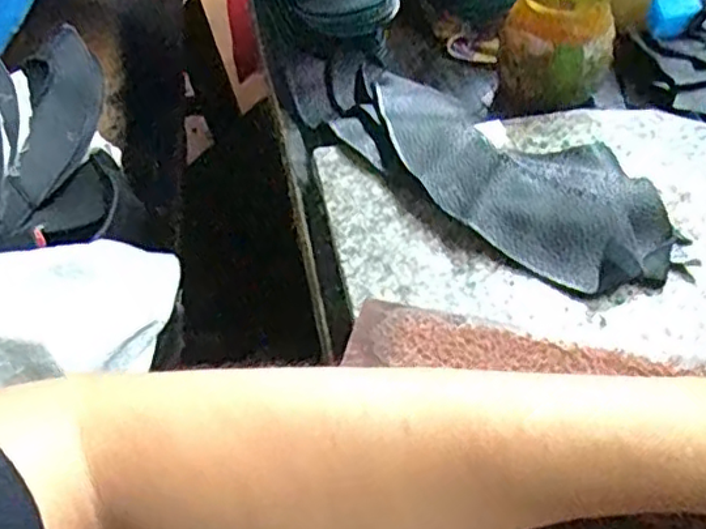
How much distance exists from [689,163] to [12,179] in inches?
24.15

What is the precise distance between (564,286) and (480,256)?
4.6 centimetres

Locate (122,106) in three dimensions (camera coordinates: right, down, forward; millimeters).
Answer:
(-315, -216, 1006)

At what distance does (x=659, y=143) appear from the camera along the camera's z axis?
0.461 meters

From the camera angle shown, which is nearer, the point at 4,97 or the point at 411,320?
the point at 411,320

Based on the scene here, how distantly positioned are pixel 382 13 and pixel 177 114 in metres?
0.729

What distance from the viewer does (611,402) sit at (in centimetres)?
25.0

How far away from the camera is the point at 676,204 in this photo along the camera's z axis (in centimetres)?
42.3

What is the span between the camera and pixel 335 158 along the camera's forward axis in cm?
45.9

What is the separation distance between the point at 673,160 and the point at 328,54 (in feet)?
0.778

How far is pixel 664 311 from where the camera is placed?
0.372 meters

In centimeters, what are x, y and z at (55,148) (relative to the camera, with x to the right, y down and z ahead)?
(-31.3, -12.2, 77.4)

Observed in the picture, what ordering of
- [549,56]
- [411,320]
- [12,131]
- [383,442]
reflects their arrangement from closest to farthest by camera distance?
[383,442] < [411,320] < [549,56] < [12,131]

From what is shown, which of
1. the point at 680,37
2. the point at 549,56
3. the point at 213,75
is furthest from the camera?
the point at 213,75

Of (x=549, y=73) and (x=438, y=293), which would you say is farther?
(x=549, y=73)

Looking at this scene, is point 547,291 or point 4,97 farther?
point 4,97

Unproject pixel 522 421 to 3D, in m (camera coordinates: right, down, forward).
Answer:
(0.055, 0.051, 0.240)

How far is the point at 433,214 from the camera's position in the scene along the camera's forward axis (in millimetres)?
419

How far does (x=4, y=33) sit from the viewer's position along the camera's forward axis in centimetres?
85.1

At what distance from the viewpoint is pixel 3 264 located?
0.537 m

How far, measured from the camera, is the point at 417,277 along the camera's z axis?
393 mm

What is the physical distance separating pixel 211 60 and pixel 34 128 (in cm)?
49.8

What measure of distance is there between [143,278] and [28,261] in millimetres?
84
